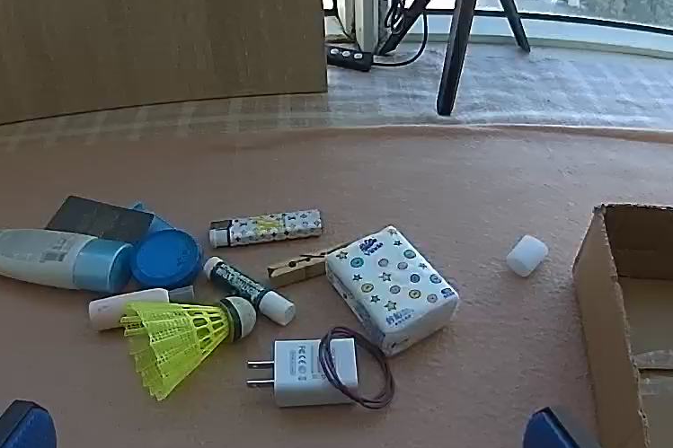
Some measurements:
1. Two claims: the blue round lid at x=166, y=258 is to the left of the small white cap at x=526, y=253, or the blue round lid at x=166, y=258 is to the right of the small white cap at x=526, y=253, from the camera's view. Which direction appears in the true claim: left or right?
Left.
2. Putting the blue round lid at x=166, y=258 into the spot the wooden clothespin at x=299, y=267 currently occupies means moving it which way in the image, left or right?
Right.
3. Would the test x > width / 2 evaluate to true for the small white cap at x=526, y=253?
Yes.
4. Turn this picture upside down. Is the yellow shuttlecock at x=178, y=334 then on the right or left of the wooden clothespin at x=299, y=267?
Right.
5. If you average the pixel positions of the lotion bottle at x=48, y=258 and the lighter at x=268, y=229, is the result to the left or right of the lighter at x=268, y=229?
Left.
